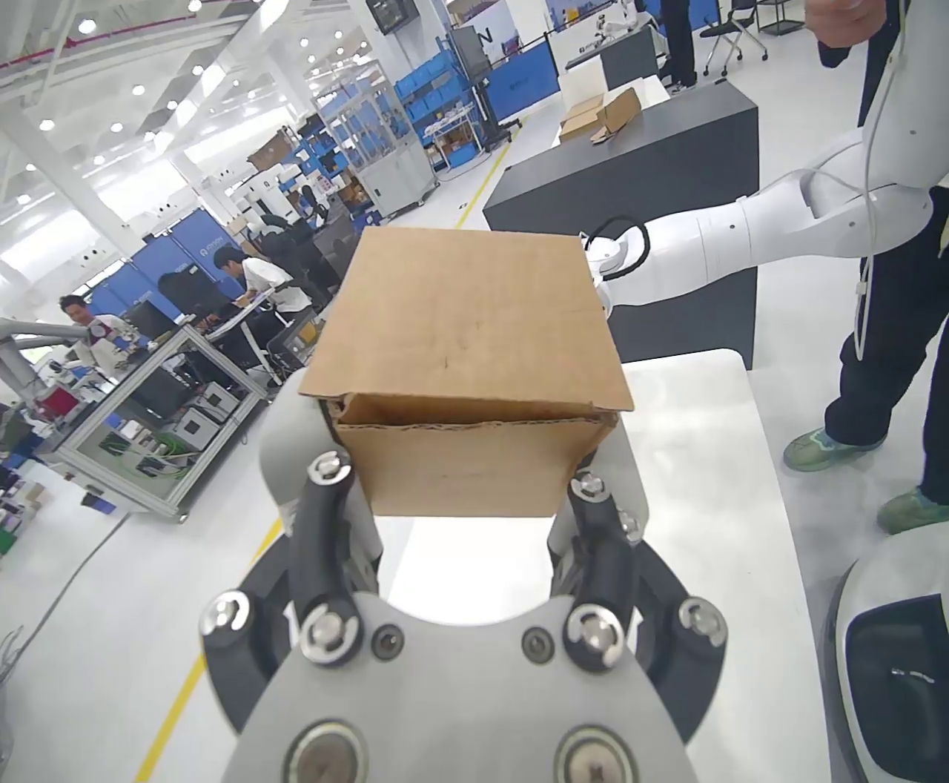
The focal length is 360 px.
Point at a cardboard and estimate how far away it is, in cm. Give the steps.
Position in the image: (465, 362)
Edges: (308, 368), (625, 380)
Size in pixels = sqrt((625 - 308)**2 + (380 - 368)**2) = 317 px
Actual size ~ 8.4 cm
Depth = focal length * actual size / size in pixels = 360 * 8.4 / 317 = 9.5 cm
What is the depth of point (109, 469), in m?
2.22
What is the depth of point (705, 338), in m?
1.28
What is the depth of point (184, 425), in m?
2.63
